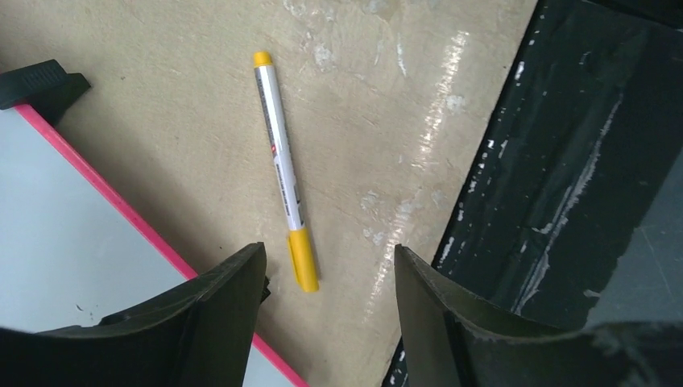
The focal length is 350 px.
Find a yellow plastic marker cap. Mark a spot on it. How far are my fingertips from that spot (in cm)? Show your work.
Where the fingertips would meet: at (328, 253), depth ≈ 14.8 cm
Yellow plastic marker cap: at (297, 241), depth ≈ 20.7 cm
Forward = object depth − fingertip depth = 20.7 − 14.8 = 5.9 cm
Right of the fingertips ≈ -2.2 cm
Down from the fingertips ≈ 0.2 cm
Straight-line distance = √(forward² + right² + down²) = √(5.9² + (-2.2)² + 0.2²) = 6.3 cm
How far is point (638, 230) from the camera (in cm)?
21.9
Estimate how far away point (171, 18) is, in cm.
18.3
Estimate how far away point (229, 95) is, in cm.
19.4
